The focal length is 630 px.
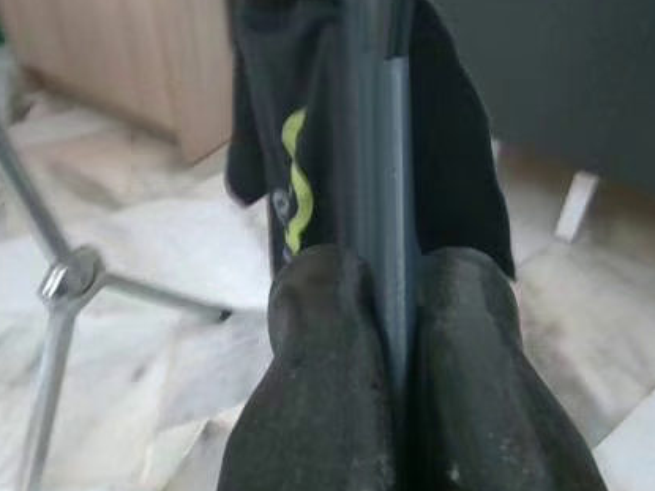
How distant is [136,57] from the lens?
3.942 ft

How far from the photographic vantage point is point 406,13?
0.085 metres

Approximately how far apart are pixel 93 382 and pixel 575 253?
83.2 centimetres

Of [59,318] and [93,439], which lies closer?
[59,318]

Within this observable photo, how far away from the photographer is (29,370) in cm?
94.2

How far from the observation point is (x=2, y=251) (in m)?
1.120

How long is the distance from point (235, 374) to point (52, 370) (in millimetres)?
282

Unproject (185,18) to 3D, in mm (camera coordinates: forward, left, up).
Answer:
(1139, 253, 404)

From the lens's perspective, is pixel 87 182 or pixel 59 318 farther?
pixel 87 182

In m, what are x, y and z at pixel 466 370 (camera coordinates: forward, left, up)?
(0.066, -0.015, -0.013)

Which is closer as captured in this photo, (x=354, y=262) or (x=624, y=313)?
(x=354, y=262)

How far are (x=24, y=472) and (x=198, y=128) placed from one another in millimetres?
729

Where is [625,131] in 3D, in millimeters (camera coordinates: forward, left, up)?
(891, -421, 160)

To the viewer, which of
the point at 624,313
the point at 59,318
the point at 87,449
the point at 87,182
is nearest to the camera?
the point at 59,318

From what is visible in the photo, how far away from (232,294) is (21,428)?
0.361 metres

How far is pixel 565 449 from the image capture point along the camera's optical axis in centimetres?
6.1

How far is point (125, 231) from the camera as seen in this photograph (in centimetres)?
115.7

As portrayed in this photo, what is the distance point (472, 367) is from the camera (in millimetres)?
66

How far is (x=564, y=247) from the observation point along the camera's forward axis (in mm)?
1140

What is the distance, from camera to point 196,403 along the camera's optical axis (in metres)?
0.895

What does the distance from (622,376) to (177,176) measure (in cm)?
87.8

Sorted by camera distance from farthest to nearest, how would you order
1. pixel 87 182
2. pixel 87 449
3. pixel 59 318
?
pixel 87 182 > pixel 87 449 > pixel 59 318
